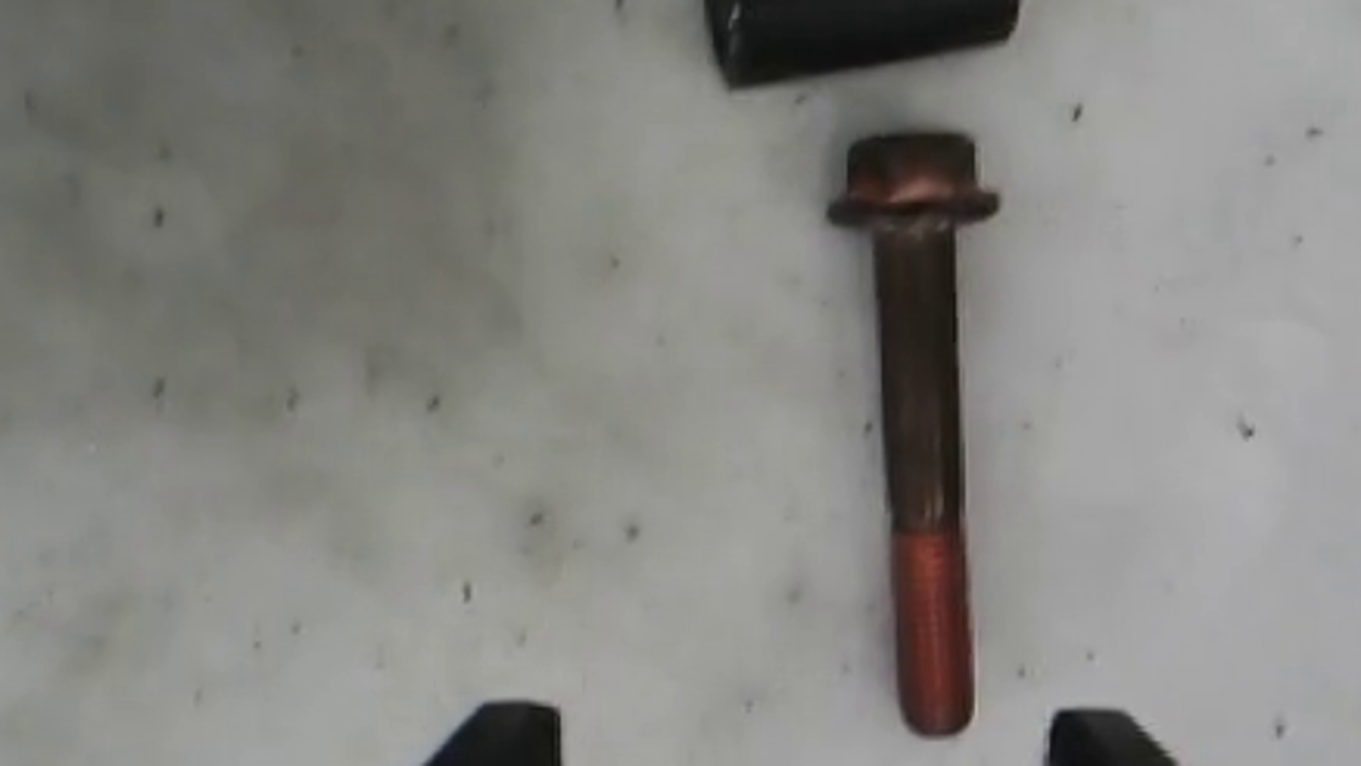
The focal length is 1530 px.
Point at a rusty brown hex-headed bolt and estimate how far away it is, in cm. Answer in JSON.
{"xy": [910, 191], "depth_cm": 17.0}
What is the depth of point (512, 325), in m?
0.181
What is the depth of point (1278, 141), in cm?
19.5
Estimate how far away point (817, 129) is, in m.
0.184
